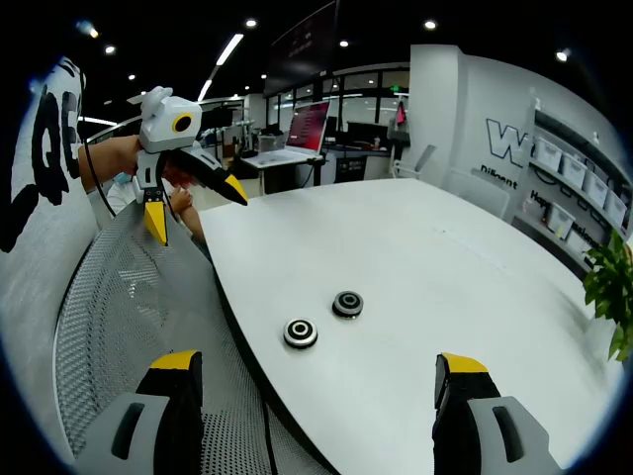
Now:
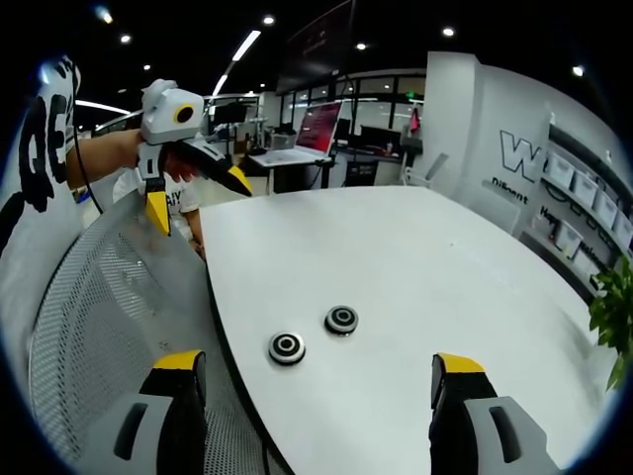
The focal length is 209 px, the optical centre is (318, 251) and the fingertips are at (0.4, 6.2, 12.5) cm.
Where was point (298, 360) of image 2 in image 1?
[312, 343]
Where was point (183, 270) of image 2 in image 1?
[190, 271]
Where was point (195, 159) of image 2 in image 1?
[192, 168]
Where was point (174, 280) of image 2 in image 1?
[183, 281]
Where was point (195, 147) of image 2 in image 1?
[192, 156]
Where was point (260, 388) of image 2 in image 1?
[278, 371]
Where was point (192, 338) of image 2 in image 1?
[203, 334]
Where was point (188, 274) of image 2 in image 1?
[196, 275]
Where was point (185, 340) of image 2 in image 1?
[196, 336]
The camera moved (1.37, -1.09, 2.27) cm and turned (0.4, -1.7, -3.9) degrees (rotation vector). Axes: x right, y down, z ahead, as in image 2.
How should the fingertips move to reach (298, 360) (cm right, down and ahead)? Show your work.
Same point in image 1: (312, 343)
Lens distortion: too large to triangulate
Depth ≈ 21.2 cm
Right of the camera ≈ -2.3 cm
Down from the camera ≈ 12.2 cm
From the fingertips = (right, down, depth) - fingertips = (-2.3, 12.2, 21.2) - (0.4, 6.2, 12.5) = (-2.7, 6.0, 8.7) cm
Between the fingers? no
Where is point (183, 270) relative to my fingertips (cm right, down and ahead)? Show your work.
Same point in image 1: (190, 271)
Lens distortion: too large to triangulate
Depth ≈ 27.5 cm
Right of the camera ≈ -20.9 cm
Down from the camera ≈ 2.9 cm
From the fingertips = (right, down, depth) - fingertips = (-20.9, 2.9, 27.5) - (0.4, 6.2, 12.5) = (-21.3, -3.3, 15.0) cm
Between the fingers? no
